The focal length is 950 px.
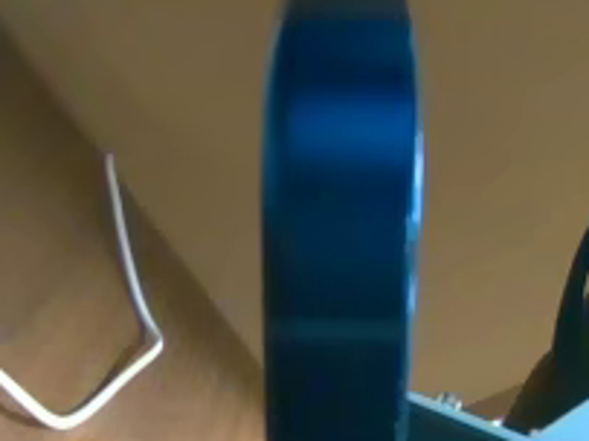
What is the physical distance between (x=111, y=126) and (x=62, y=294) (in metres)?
0.250

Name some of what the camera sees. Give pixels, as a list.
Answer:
- phone (343, 265)

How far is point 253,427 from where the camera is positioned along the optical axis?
1.007 metres

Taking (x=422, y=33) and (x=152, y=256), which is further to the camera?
(x=152, y=256)

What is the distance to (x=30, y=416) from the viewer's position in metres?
0.717

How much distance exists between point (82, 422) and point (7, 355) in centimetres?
8.3

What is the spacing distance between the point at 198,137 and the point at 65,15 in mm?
183

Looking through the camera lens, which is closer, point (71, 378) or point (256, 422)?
point (71, 378)

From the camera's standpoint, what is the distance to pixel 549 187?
0.942 meters

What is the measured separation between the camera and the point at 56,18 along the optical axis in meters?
0.997

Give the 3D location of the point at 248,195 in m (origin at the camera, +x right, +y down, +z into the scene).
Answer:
(-0.048, -0.025, 1.021)

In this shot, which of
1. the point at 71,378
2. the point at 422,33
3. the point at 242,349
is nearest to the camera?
the point at 71,378

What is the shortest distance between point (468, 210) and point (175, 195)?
31.7cm

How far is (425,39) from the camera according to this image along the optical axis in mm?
922

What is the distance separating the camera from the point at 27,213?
0.856 metres

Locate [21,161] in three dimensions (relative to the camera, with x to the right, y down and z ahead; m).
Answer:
(-0.251, -0.054, 0.893)

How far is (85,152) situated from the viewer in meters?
1.005

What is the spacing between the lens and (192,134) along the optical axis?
3.314 feet
